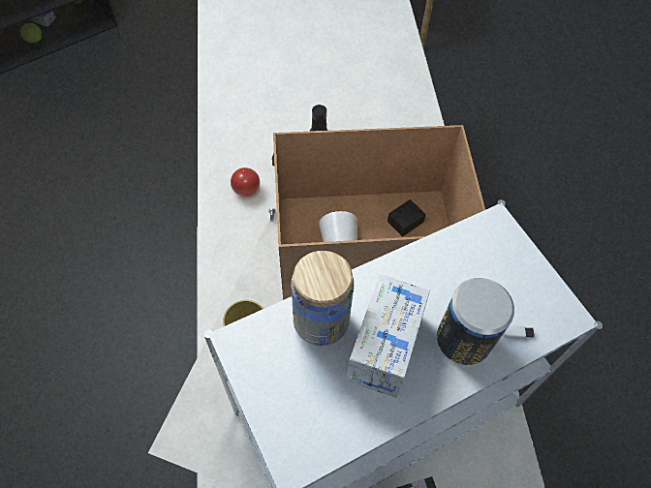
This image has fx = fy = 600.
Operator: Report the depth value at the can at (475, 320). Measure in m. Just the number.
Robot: 0.68
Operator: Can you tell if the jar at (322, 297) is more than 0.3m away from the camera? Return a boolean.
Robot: True
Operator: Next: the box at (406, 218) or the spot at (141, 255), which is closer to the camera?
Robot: box at (406, 218)
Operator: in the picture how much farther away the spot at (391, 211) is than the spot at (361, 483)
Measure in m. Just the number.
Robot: 0.27
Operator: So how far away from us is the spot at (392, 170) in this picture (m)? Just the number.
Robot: 1.30
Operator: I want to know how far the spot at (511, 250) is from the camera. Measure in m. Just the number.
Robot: 0.86
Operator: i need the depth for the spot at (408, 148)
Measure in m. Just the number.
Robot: 1.24
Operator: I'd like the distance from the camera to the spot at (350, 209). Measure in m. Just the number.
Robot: 1.34
